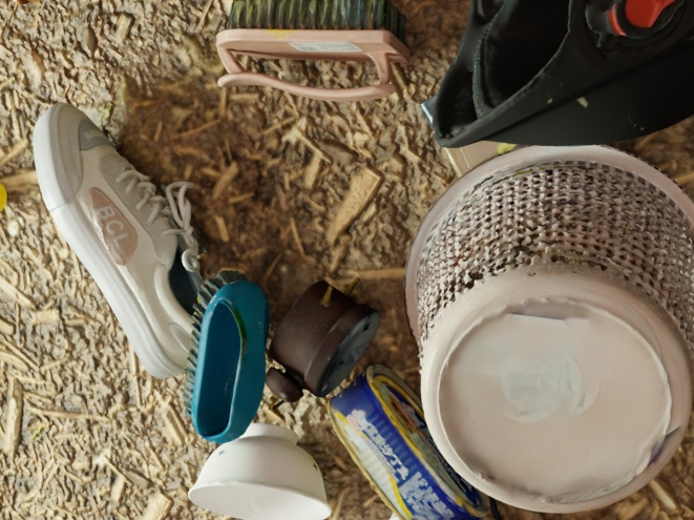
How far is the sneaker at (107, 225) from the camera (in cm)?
78.2
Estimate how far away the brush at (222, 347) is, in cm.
74.4
